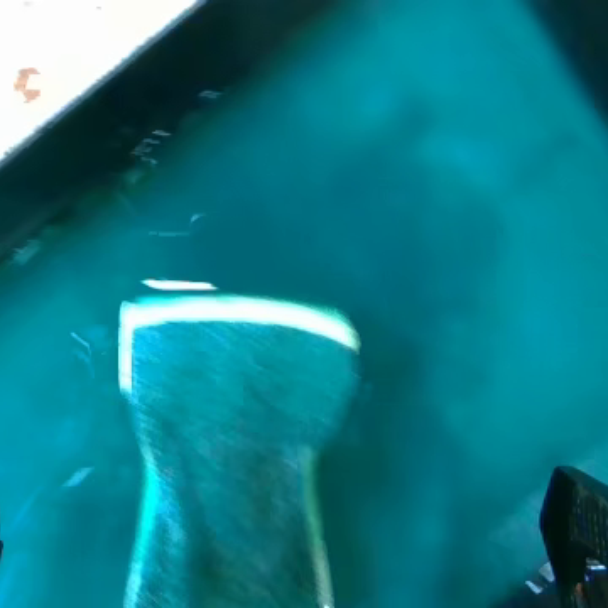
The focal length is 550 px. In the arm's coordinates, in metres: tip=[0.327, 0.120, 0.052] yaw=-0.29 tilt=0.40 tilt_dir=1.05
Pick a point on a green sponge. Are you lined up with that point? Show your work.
Green sponge: pixel (228, 421)
Spot straight below the gripper: (249, 414)
Gap right in the image ≈ -0.005 m
Gap up in the image ≈ -0.003 m
Image right, in the arm's axes = (cos(yaw), sin(yaw)) = (cos(-0.29), sin(-0.29)) = (0.958, -0.286)
Image up, in the arm's axes = (-sin(yaw), cos(yaw)) = (0.286, 0.958)
Move = gap right × image right + gap up × image up = -0.005 × (0.958, -0.286) + (-0.003) × (0.286, 0.958) = (-0.006, -0.001) m
Goal = tip + move = (0.327, 0.120) + (-0.006, -0.001) = (0.321, 0.119) m
Distance to move = √((-0.006)² + (-0.001)²) = 0.006 m
Lined up (within 0.02 m)? 0.006 < 0.02, so yes
